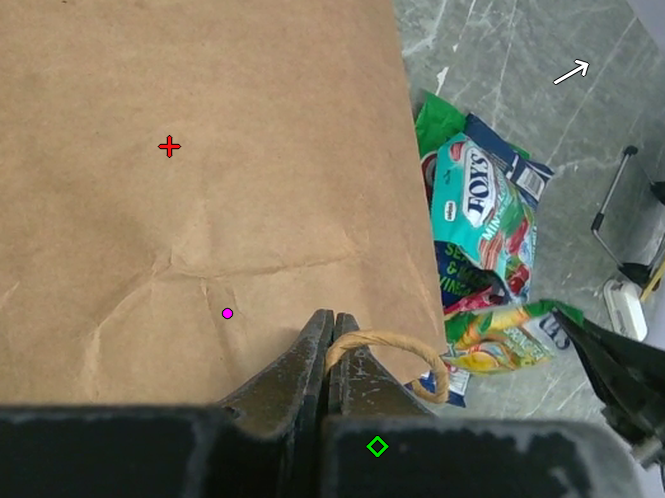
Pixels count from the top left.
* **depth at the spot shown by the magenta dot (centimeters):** 14.9
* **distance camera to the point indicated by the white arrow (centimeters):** 65.1
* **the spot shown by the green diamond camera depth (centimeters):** 3.3
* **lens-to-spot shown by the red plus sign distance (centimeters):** 16.1
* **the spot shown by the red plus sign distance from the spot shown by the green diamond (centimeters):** 14.7
